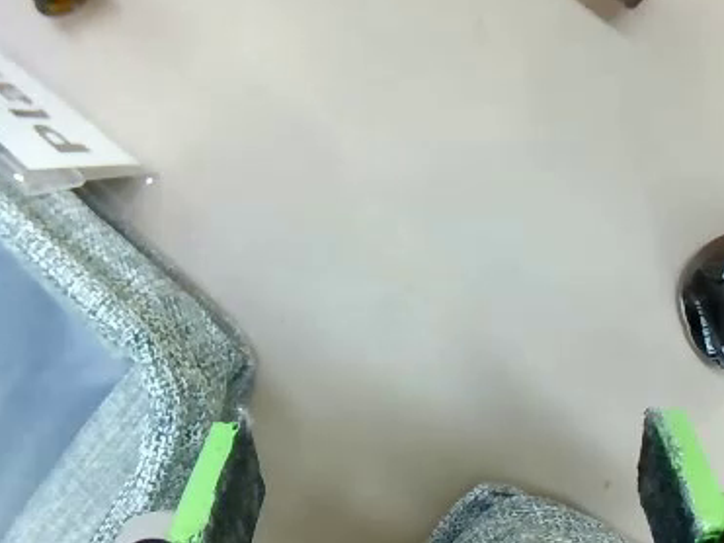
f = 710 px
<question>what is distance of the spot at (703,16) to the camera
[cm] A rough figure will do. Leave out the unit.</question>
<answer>28</answer>
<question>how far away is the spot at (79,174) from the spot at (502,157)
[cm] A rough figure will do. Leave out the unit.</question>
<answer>15</answer>
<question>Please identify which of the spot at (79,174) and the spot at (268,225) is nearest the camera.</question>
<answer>spot at (79,174)</answer>
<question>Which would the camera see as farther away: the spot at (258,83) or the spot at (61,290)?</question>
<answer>spot at (258,83)</answer>
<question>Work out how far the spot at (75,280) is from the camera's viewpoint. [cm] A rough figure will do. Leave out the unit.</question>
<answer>15</answer>
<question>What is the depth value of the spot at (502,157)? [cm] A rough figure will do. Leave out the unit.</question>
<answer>27</answer>
